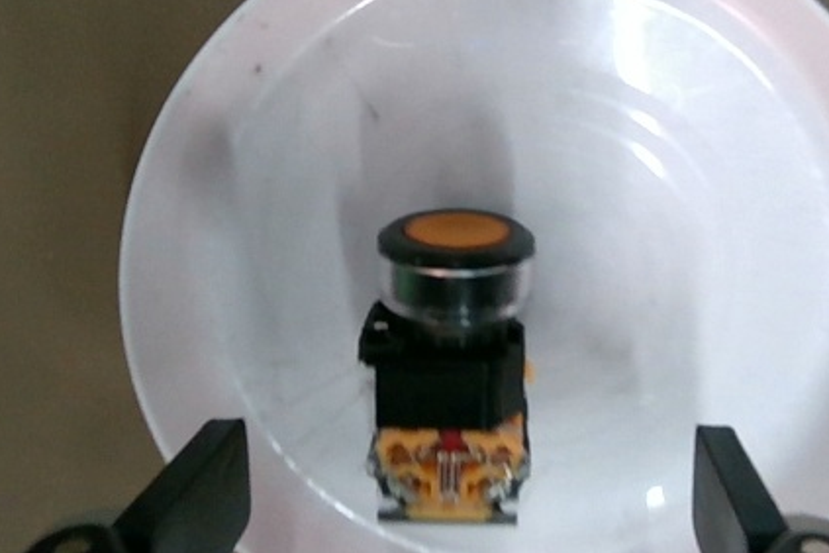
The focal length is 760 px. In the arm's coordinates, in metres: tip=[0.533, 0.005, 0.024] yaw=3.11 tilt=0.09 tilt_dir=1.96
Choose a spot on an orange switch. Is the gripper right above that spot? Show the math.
Orange switch: pixel (453, 353)
Where the gripper would land: (478, 444)
Gap right in the picture ≈ -0.005 m
Gap up in the picture ≈ 0.021 m
Picture right, in the arm's axes = (cos(yaw), sin(yaw)) = (cos(3.11), sin(3.11)) = (-1.000, 0.032)
Picture up, in the arm's axes = (-sin(yaw), cos(yaw)) = (-0.032, -1.000)
Move = gap right × picture right + gap up × picture up = -0.005 × (-1.000, 0.032) + 0.021 × (-0.032, -1.000) = (0.004, -0.021) m
Target = tip + move = (0.533, 0.005) + (0.004, -0.021) = (0.537, -0.016) m
Distance to move = √(0.004² + (-0.021)²) = 0.021 m
Lined up (within 0.02 m)? 0.021 ≥ 0.02, so no
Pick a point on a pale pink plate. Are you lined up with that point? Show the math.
Pale pink plate: pixel (779, 85)
Where the gripper would land: (478, 444)
Gap right in the picture ≈ 0.069 m
Gap up in the picture ≈ 0.075 m
Picture right, in the arm's axes = (cos(yaw), sin(yaw)) = (cos(3.11), sin(3.11)) = (-1.000, 0.032)
Picture up, in the arm's axes = (-sin(yaw), cos(yaw)) = (-0.032, -1.000)
Move = gap right × picture right + gap up × picture up = 0.069 × (-1.000, 0.032) + 0.075 × (-0.032, -1.000) = (-0.071, -0.073) m
Target = tip + move = (0.533, 0.005) + (-0.071, -0.073) = (0.462, -0.068) m
Distance to move = √((-0.071)² + (-0.073)²) = 0.102 m
Lined up (within 0.02 m)? 0.102 ≥ 0.02, so no
